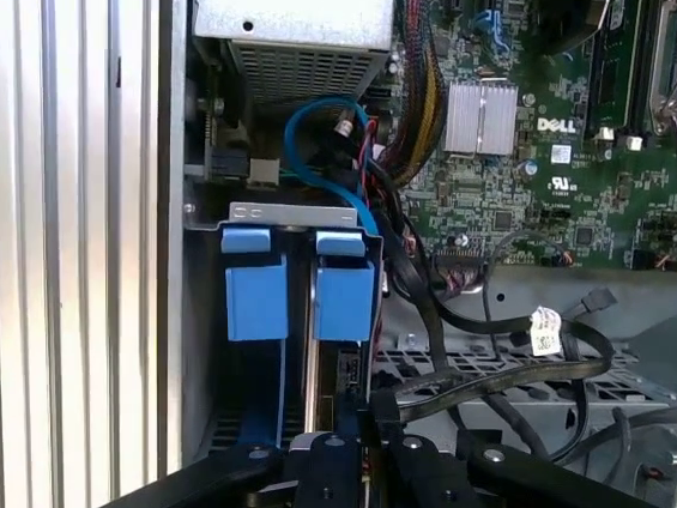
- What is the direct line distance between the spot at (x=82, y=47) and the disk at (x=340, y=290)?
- 25.2 cm
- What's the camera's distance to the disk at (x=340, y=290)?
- 16.8 cm
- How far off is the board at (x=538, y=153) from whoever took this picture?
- 31.1 cm
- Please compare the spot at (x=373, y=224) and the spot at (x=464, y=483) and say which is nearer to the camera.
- the spot at (x=464, y=483)
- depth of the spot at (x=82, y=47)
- 29.6 cm
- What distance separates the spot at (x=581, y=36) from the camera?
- 24.9 cm
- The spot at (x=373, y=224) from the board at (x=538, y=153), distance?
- 15.9 cm
